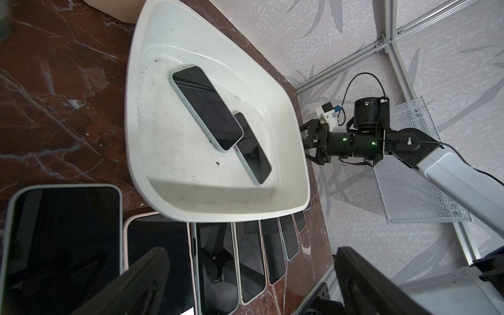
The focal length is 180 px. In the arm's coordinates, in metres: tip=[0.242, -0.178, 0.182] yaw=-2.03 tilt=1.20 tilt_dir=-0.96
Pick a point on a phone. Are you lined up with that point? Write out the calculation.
Phone: at (195, 90)
Spot straight below the gripper: (130, 256)
Gap right in the image ≈ 0.024 m
Gap up in the image ≈ 0.233 m
Image right, in the arm's axes = (cos(yaw), sin(yaw)) = (cos(-2.03), sin(-2.03)) = (-0.443, -0.896)
Image up, in the arm's axes = (-sin(yaw), cos(yaw)) = (0.896, -0.443)
Move = gap right · image right + gap up · image up = 0.024 · (-0.443, -0.896) + 0.233 · (0.896, -0.443) = (0.198, -0.125) m
Goal = tip + move = (0.242, -0.178) + (0.198, -0.125) = (0.440, -0.303) m
Distance to move = √(0.198² + (-0.125)²) = 0.234 m
Lined up (within 0.02 m)? 0.234 ≥ 0.02, so no
